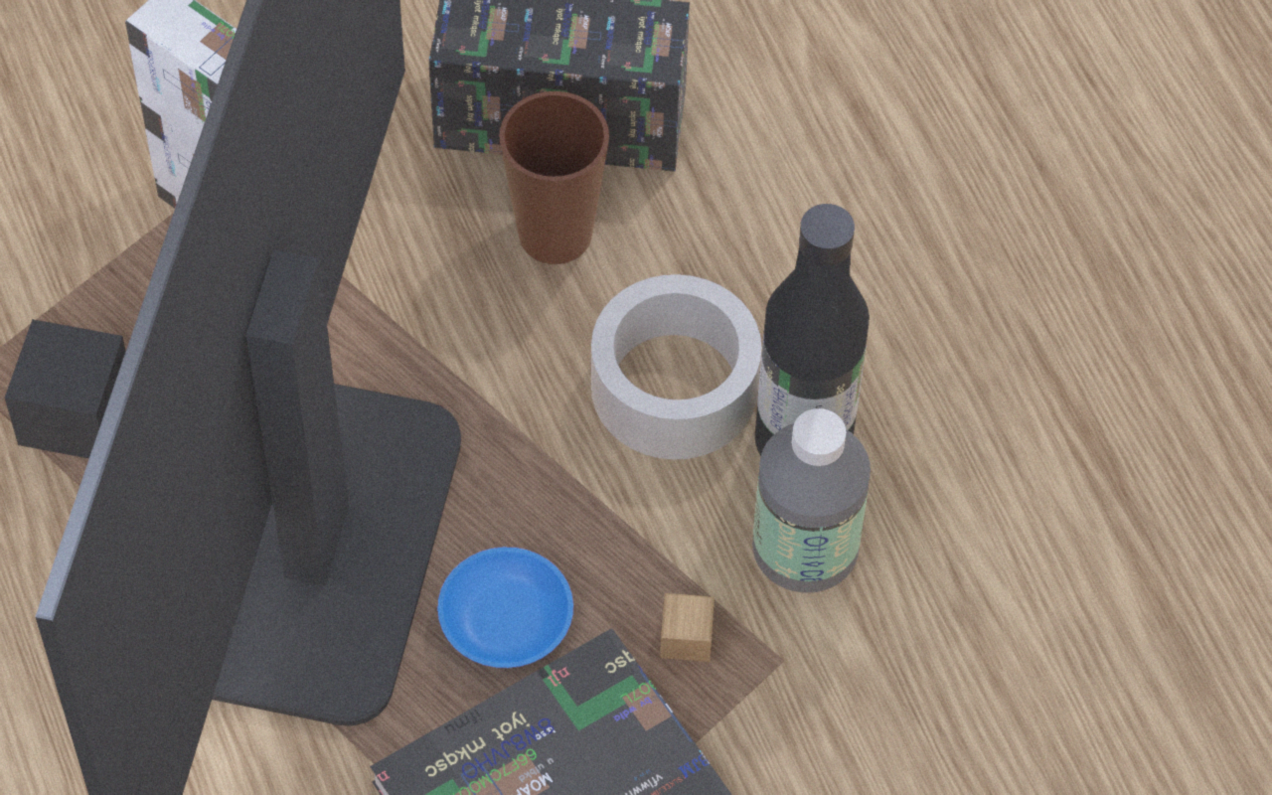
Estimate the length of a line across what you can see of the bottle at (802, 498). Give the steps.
True size: about 6.3 cm
Opposite edges: (757, 493), (865, 507)
Size in the image = sqrt((865 - 757)^2 + (507 - 493)^2) = 109 px
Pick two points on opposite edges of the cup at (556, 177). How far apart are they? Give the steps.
True size: about 5.7 cm
Opposite edges: (507, 177), (601, 177)
Size in the image = 601 - 507 = 94 px
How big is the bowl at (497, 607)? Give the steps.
True size: about 7.9 cm
Opposite edges: (438, 607), (572, 607)
Size in the image = 572 - 438 = 134 px
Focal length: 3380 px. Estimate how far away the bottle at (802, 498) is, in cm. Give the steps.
Depth = focal length * true size / size in the image = 3380 * 6.3 / 109 = 195.4 cm
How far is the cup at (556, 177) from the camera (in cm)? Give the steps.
Depth = focal length * true size / size in the image = 3380 * 5.7 / 94 = 205.0 cm
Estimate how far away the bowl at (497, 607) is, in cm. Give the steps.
Depth = focal length * true size / size in the image = 3380 * 7.9 / 134 = 199.3 cm
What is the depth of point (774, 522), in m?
1.955
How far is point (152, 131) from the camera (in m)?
2.080
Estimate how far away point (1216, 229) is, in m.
2.149
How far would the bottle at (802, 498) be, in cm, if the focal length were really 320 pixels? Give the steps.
Depth = focal length * true size / size in the image = 320 * 6.3 / 109 = 18.5 cm
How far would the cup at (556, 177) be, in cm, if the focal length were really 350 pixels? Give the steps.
Depth = focal length * true size / size in the image = 350 * 5.7 / 94 = 21.2 cm
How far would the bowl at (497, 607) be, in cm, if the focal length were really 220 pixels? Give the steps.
Depth = focal length * true size / size in the image = 220 * 7.9 / 134 = 13.0 cm
